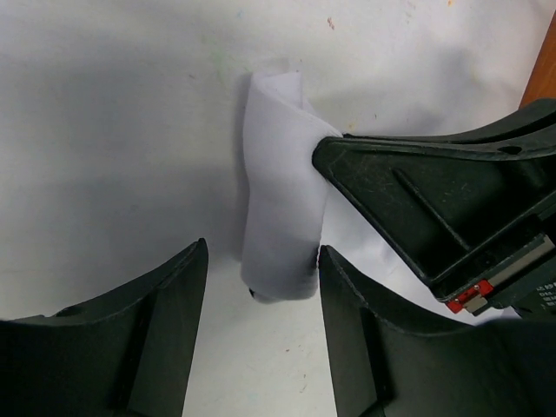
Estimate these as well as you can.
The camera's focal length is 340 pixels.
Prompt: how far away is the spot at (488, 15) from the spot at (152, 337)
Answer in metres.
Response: 0.304

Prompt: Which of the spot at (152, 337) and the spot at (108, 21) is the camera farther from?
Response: spot at (108, 21)

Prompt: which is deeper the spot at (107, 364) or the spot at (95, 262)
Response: spot at (95, 262)

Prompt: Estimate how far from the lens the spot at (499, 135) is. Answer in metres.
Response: 0.151

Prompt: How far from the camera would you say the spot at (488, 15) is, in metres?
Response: 0.247

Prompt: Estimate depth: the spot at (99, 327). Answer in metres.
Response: 0.060

